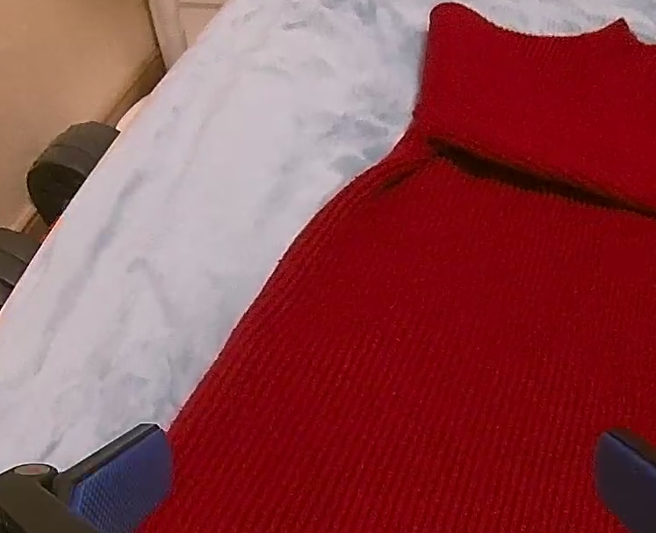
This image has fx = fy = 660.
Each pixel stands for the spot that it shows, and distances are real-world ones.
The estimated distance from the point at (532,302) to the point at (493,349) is 4.3 cm.
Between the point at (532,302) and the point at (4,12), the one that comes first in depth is the point at (532,302).
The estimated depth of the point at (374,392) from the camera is 35.0 cm.
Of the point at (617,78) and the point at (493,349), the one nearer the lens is the point at (493,349).
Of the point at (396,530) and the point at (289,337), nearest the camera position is the point at (396,530).
